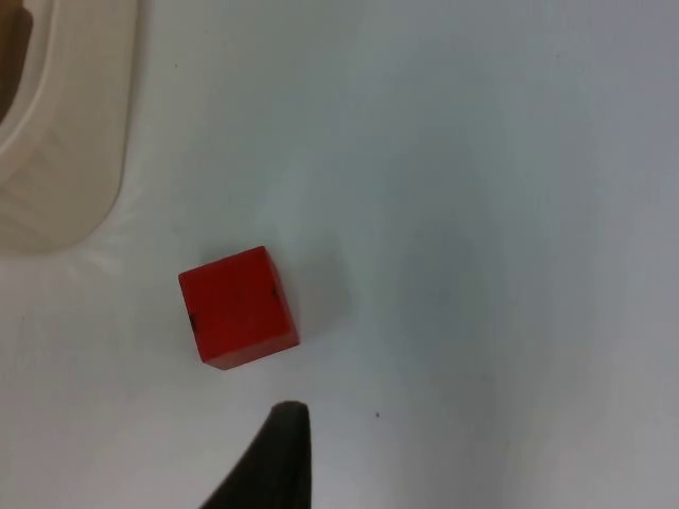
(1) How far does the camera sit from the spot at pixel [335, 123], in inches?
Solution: 16.4
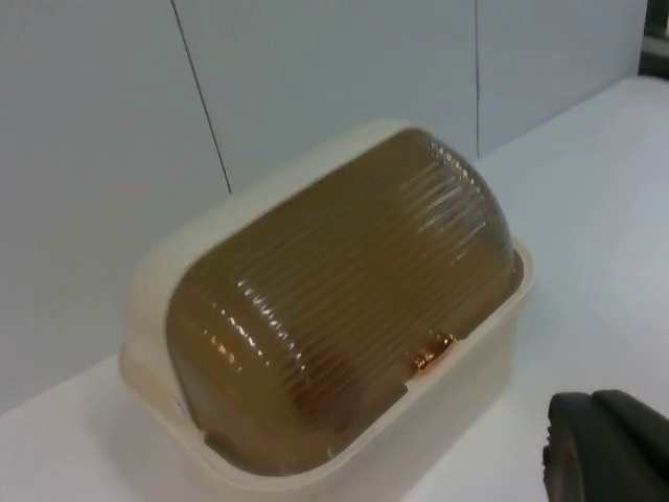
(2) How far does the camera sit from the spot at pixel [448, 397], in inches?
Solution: 21.3
